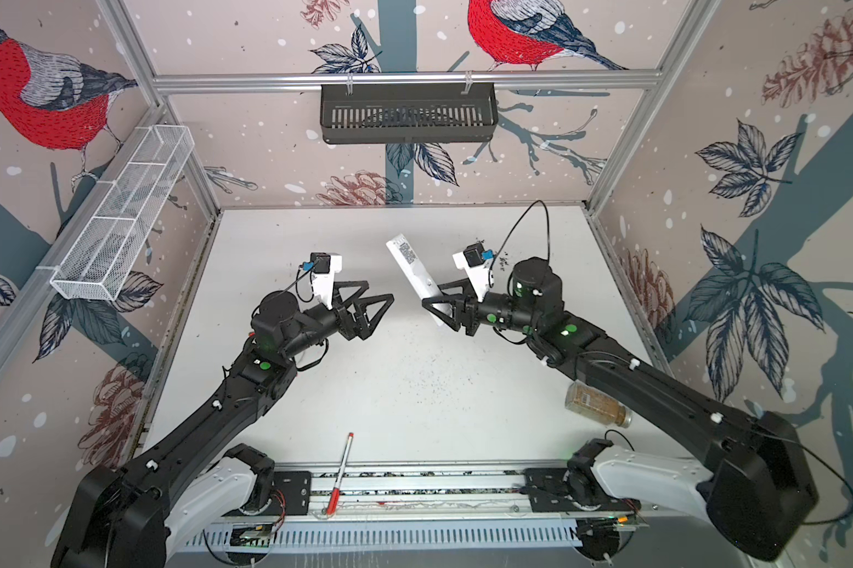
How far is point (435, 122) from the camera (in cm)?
109.7
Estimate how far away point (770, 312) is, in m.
0.680
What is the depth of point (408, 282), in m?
0.727
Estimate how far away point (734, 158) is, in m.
0.746
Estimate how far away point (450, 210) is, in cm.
129.4
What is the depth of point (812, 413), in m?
0.616
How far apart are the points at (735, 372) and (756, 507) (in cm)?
47.4
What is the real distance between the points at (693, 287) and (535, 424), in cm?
45.1
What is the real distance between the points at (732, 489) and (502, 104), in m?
0.879
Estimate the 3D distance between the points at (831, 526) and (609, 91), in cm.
90.8
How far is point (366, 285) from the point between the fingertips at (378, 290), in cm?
5.0
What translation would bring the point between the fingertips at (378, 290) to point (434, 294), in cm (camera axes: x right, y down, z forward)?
10.2, 0.7, 0.0
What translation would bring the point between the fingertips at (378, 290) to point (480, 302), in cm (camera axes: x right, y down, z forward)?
17.2, 1.4, -6.0
